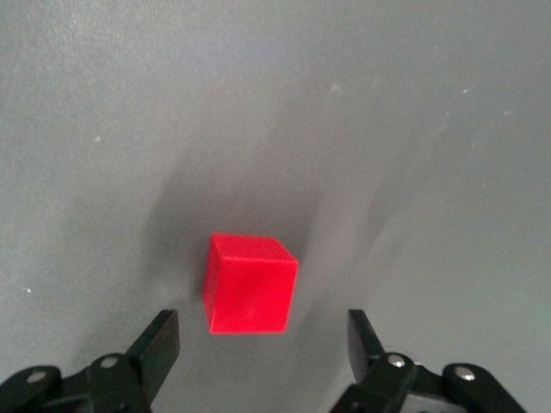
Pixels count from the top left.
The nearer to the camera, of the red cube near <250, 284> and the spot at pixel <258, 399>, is the red cube near <250, 284>.
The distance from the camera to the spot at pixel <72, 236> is 5.5 in.
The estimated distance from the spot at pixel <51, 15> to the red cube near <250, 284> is 4.9 in.
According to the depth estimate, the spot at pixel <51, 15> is 4.8 in from the camera.
